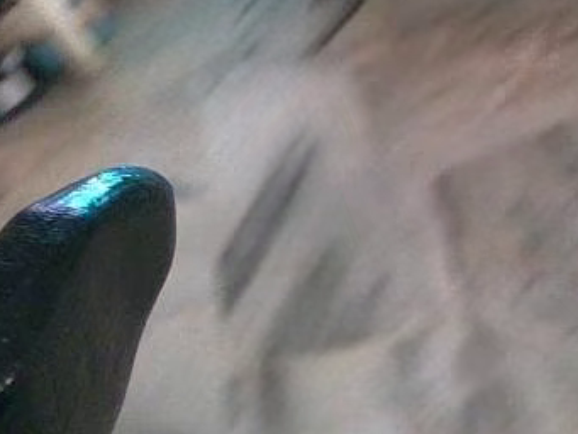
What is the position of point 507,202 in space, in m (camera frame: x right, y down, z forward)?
(0.304, -0.019, 0.942)

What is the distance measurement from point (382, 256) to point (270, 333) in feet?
0.624

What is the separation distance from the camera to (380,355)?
898 millimetres

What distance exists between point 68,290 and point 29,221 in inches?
0.53

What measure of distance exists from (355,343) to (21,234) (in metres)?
0.870

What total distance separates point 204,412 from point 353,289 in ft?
0.853

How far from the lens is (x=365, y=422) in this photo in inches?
33.81

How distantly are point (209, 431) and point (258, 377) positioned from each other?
0.092 meters

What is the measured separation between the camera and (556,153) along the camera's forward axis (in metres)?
0.951

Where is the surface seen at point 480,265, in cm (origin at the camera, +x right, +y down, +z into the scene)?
(25.4, 6.4, 90.6)

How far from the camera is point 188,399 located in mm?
989

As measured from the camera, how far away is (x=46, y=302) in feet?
0.221

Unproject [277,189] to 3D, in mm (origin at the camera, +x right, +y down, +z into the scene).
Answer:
(-18, -47, 1166)

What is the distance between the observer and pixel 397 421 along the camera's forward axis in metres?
0.844

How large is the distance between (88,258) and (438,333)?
2.771 ft

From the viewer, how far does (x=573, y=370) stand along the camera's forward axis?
0.787 meters

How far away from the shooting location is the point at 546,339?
2.682 feet

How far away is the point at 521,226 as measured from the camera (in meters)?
0.911
